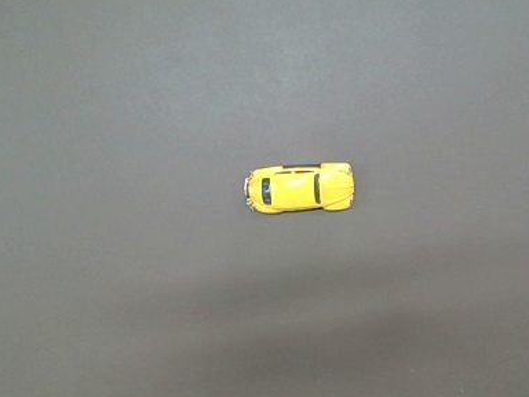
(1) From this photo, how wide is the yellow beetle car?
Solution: 1.8 inches
